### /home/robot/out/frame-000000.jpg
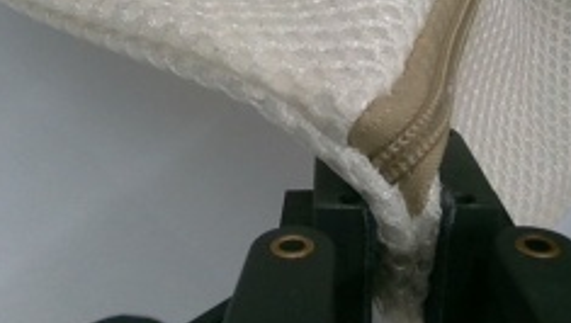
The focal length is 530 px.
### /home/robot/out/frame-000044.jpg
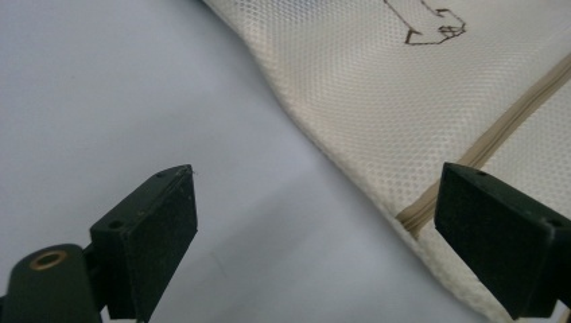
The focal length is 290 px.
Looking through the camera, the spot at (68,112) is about 175mm away.
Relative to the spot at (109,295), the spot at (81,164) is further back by 95mm.
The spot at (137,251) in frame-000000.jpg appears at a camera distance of 128mm.
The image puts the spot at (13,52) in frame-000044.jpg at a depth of 194mm.
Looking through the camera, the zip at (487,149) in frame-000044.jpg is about 176mm away.
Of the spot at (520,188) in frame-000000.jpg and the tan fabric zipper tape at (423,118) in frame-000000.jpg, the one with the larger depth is the spot at (520,188) in frame-000000.jpg.
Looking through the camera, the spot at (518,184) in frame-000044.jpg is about 171mm away.
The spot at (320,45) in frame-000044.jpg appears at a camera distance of 201mm.
